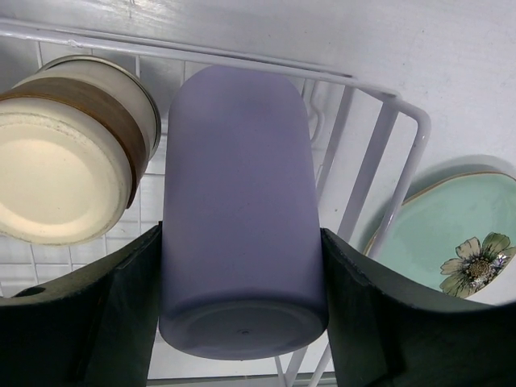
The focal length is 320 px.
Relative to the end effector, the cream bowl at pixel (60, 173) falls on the left.
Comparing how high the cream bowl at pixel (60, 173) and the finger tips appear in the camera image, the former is higher.
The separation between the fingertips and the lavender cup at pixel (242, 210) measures 38 millimetres.
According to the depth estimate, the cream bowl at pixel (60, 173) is 121 millimetres from the camera.
